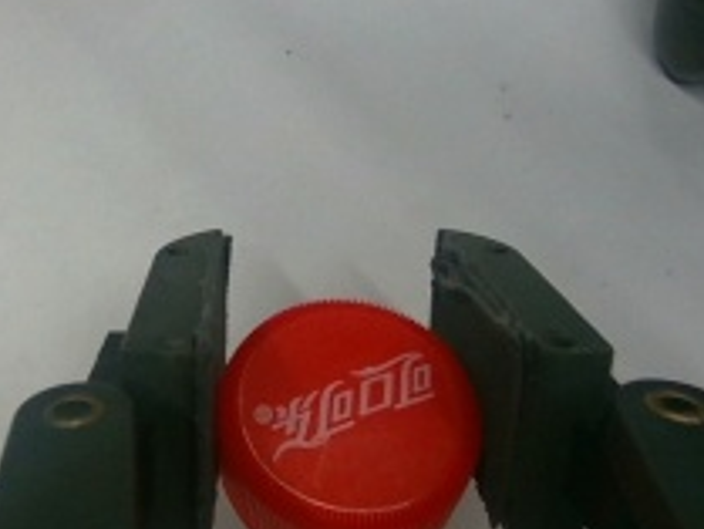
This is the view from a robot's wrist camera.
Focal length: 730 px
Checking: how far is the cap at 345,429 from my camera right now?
8.0 cm

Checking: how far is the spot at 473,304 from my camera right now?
8.6 cm

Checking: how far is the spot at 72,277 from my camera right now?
12.0 cm

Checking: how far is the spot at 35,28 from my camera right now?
13.8 cm

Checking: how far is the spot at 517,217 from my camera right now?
12.7 cm

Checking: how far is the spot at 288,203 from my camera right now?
12.7 cm

